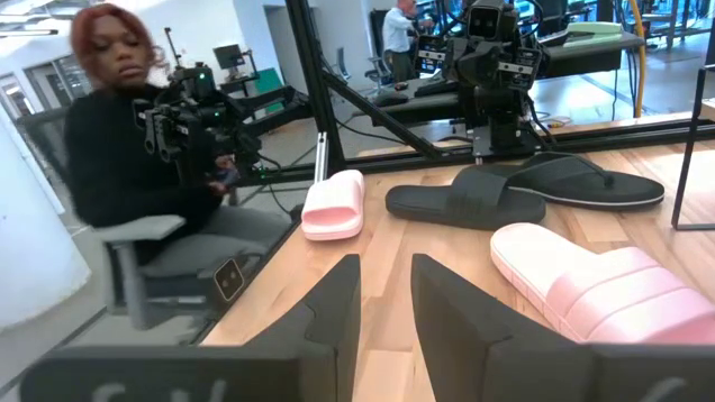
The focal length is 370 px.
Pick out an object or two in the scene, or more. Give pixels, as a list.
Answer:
- person (134, 156)

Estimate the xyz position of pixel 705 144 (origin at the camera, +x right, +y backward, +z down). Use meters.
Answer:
(0.577, -0.600, -0.094)

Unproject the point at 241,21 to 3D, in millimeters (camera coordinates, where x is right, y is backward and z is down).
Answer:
(-1605, -4988, -2474)

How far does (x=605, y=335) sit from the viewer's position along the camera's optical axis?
260 mm

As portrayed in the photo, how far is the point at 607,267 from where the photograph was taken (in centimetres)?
29.5

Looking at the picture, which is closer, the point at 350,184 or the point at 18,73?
the point at 350,184

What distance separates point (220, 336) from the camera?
1.364 feet

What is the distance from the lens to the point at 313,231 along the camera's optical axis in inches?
22.10

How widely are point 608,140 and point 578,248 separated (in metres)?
0.413

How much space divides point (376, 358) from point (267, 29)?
18.774ft

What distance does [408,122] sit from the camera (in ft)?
3.795

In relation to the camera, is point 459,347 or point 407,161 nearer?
point 459,347

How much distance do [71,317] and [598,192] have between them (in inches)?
103.16

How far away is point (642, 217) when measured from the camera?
45.3cm

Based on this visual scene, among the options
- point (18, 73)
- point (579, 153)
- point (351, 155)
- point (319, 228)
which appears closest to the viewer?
point (319, 228)

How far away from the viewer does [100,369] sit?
3.4 cm

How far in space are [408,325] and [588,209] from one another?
1.030ft

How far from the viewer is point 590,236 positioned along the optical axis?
17.29 inches
